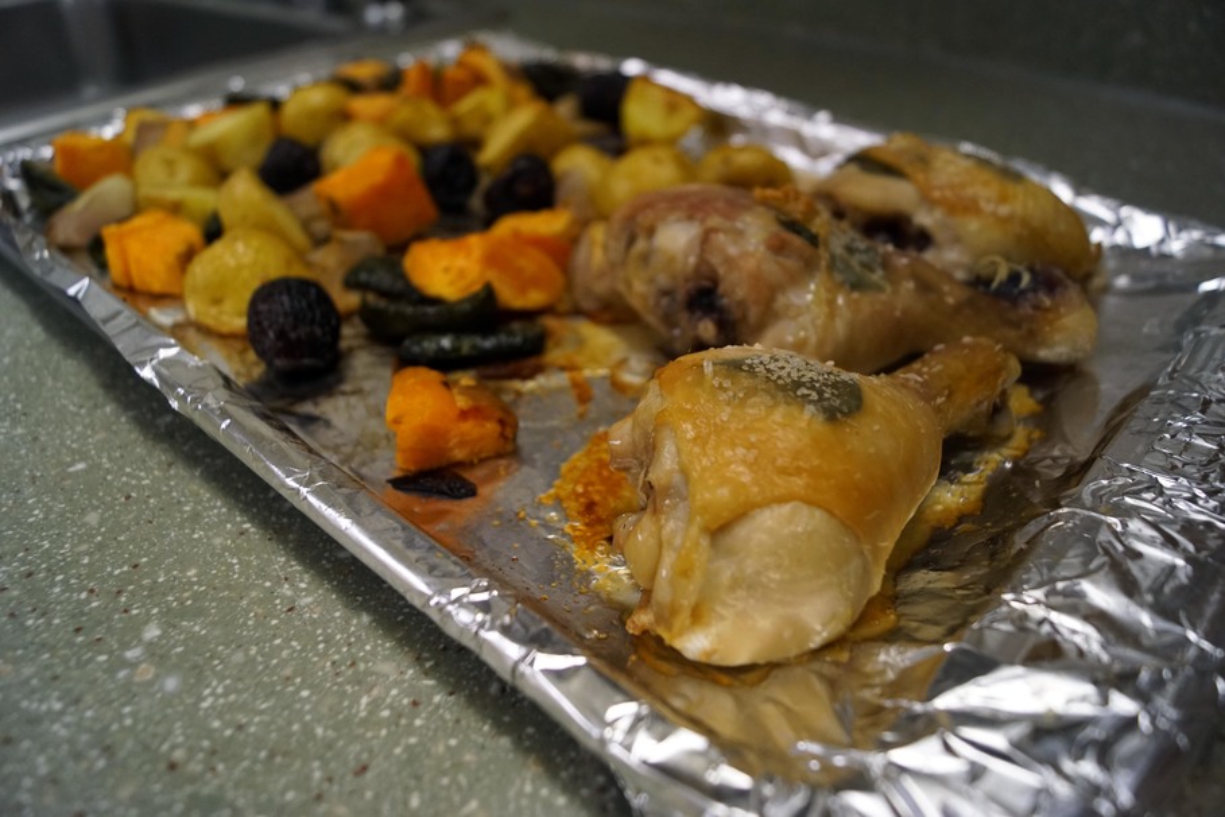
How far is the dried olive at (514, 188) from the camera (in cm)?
36.7
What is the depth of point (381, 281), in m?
0.305
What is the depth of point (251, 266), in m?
0.283
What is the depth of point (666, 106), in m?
0.421
